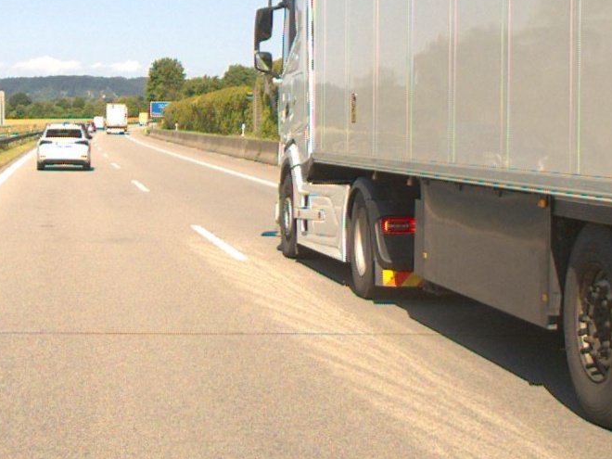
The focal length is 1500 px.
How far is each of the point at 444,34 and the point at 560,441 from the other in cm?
393

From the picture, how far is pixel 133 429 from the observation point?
7438 mm

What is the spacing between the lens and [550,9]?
8.52m

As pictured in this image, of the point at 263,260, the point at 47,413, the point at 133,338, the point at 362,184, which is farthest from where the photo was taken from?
the point at 263,260

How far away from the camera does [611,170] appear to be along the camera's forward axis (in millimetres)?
7654

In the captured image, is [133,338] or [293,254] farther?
[293,254]

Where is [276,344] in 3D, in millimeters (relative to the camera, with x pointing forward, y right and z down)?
(10422, -206, 749)

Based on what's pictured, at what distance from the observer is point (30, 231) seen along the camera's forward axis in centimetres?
2042

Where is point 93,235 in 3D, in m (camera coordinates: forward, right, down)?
(19.70, -2.80, 0.09)

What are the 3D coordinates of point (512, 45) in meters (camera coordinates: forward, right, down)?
(9.23, 1.23, -1.06)

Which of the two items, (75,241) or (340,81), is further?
(75,241)

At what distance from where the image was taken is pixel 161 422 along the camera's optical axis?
7.68 meters

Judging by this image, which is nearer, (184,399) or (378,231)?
(184,399)

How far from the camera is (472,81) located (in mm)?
10065

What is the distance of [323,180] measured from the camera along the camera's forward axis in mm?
15836

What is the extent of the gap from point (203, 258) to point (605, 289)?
359 inches

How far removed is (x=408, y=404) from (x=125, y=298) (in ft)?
16.4

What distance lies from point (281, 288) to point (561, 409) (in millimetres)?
5568

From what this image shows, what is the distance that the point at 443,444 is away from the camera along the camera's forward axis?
741 centimetres

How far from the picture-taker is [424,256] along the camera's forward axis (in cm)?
1221

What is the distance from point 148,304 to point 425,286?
2257 mm

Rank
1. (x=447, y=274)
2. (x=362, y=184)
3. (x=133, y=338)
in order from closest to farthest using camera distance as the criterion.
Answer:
1. (x=133, y=338)
2. (x=447, y=274)
3. (x=362, y=184)

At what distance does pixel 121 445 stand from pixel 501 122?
11.5ft
